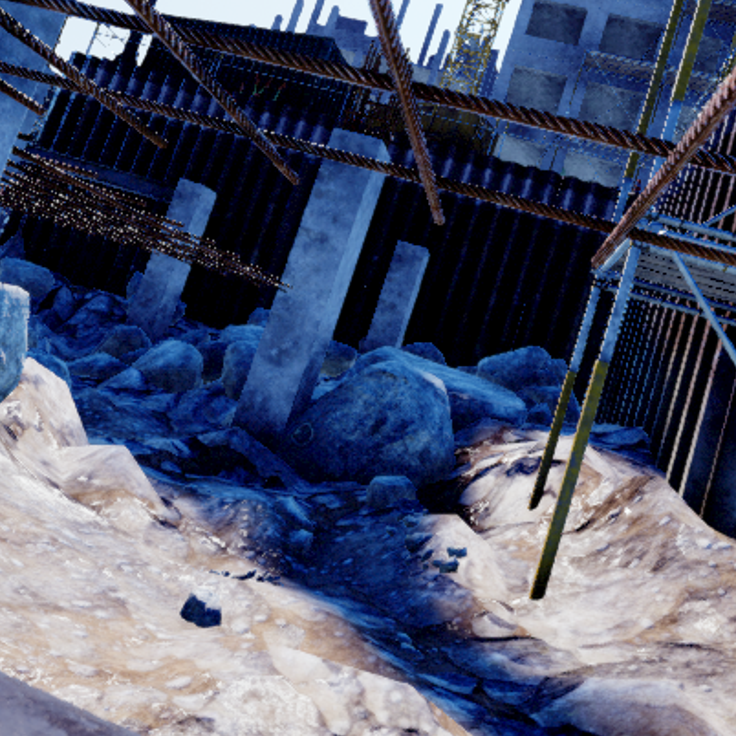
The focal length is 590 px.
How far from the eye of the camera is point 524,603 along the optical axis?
3.92m

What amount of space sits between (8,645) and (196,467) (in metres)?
4.18

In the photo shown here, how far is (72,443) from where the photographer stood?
4.97 metres

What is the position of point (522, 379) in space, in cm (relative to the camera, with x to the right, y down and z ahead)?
(266, 16, 977)

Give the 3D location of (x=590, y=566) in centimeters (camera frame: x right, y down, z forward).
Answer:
(162, 141, 426)

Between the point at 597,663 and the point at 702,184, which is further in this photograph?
the point at 702,184

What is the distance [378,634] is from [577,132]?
303cm

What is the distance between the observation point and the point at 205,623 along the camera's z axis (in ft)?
9.42

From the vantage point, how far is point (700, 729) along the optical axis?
2243 millimetres

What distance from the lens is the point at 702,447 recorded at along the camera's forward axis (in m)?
5.49

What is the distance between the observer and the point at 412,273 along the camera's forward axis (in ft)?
37.7

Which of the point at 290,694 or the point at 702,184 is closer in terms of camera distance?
the point at 290,694

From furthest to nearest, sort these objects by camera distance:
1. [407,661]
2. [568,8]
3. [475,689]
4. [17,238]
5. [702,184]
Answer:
[568,8] > [17,238] > [702,184] > [407,661] > [475,689]

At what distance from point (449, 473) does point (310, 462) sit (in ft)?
4.98

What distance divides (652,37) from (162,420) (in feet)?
113

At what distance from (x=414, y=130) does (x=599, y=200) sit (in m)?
13.8

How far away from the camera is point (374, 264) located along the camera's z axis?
14.2m

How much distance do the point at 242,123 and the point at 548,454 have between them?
4.67 meters

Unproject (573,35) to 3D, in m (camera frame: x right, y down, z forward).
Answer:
(12.26, -19.72, 31.95)

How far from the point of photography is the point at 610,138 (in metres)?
0.93

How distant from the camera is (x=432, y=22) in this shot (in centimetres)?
6331

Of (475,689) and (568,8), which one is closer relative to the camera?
(475,689)

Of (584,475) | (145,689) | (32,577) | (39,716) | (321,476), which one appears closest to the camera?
(39,716)
